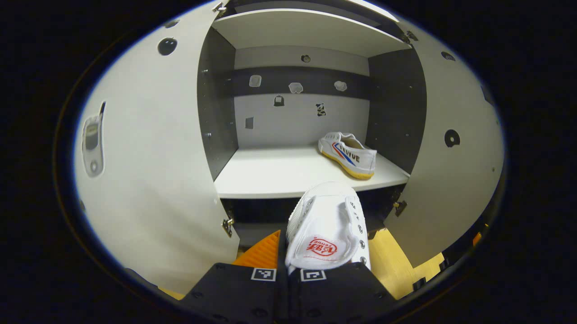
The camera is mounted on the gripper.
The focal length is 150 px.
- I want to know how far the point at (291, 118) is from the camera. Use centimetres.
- 47.1 centimetres from the camera.
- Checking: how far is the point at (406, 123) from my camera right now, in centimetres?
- The camera is 28.1 centimetres from the point at (406, 123).
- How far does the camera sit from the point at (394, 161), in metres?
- Its depth is about 0.356 metres.
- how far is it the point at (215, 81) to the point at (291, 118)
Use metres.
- Best guess: 0.287 metres.
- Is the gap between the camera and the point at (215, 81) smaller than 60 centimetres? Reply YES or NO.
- YES
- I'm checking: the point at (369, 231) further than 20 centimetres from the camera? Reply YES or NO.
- YES
